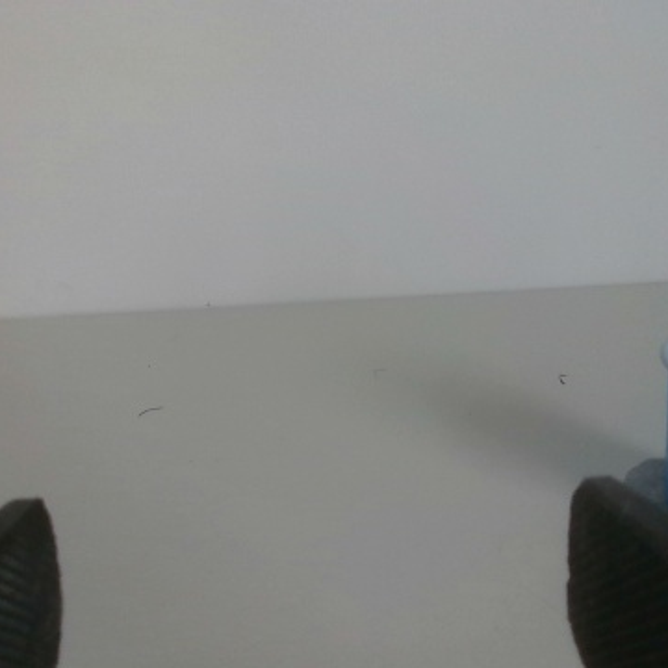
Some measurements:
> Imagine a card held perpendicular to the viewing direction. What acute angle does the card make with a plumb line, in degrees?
25
